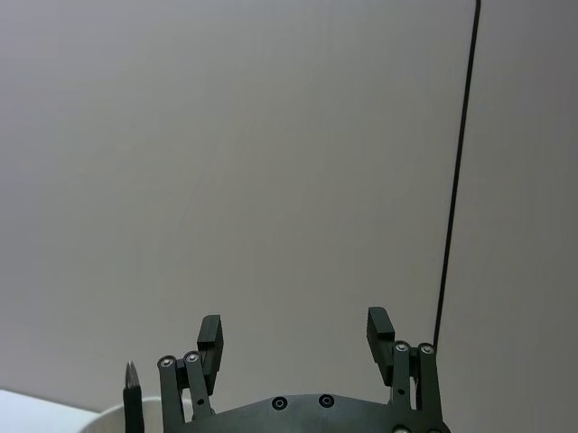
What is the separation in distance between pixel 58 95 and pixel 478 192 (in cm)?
43.4

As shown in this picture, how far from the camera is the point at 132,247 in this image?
1.238ft

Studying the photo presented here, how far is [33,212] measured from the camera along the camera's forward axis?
0.40 m

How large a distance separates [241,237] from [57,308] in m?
0.24

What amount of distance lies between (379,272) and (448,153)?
0.12 metres

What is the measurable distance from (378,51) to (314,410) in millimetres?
298

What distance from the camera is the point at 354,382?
13.17 inches

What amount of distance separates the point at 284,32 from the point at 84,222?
0.29 m

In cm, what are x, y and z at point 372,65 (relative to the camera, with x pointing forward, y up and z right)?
(31.0, 13.3, 7.6)

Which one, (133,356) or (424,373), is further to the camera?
(133,356)

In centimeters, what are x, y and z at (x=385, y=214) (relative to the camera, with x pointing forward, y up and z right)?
(31.8, 0.2, 8.8)

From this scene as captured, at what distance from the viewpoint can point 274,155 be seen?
33.6 centimetres

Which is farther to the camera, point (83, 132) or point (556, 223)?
point (83, 132)

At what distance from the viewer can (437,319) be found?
314mm

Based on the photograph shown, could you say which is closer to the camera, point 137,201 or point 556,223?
point 556,223

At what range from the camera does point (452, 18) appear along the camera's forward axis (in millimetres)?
293

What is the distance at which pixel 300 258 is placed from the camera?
0.34 meters

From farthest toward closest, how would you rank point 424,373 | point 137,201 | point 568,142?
point 137,201, point 568,142, point 424,373

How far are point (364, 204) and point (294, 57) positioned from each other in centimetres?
14.9

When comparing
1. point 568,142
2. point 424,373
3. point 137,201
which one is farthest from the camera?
point 137,201

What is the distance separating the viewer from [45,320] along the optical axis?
0.41m

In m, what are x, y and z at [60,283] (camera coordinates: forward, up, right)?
(0.401, -0.076, -0.257)

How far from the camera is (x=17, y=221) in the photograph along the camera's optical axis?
0.41m
